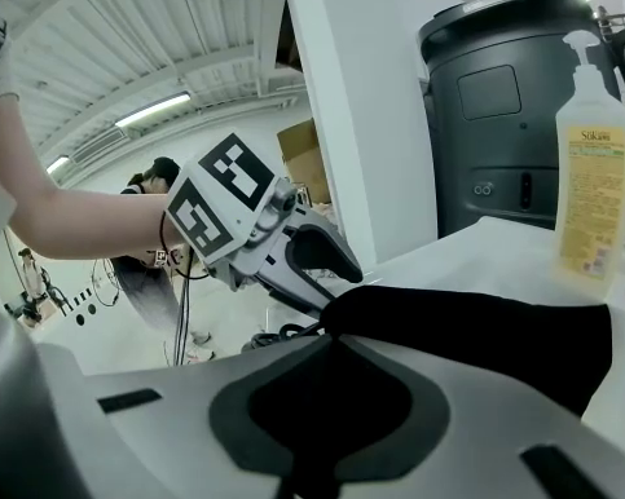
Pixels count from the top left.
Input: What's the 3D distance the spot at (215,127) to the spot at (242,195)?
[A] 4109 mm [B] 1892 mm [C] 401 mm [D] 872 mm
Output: [A] 4109 mm
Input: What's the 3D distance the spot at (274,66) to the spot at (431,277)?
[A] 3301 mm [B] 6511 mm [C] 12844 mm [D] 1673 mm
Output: [A] 3301 mm
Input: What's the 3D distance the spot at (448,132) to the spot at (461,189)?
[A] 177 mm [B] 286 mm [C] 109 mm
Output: [A] 177 mm
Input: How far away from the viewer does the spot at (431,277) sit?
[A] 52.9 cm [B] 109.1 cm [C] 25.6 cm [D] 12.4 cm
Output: [C] 25.6 cm
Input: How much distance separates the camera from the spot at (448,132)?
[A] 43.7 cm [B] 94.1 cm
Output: [A] 43.7 cm
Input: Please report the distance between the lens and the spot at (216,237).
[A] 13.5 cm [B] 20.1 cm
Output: [A] 13.5 cm
